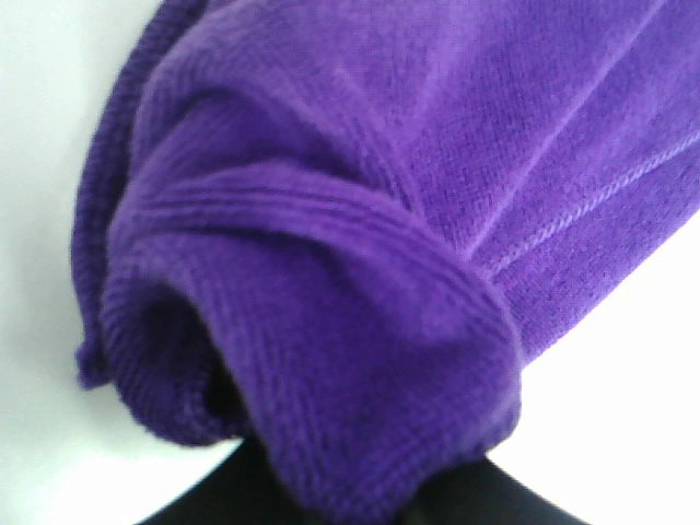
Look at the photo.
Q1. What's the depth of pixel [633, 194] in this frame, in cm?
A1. 16.1 cm.

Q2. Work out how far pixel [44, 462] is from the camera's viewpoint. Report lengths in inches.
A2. 4.4 in.

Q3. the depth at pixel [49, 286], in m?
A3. 0.105 m.

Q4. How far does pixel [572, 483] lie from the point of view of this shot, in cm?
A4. 18.4 cm.

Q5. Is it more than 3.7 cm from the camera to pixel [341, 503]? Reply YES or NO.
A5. YES.

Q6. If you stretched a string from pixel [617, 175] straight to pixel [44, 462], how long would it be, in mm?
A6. 157 mm.

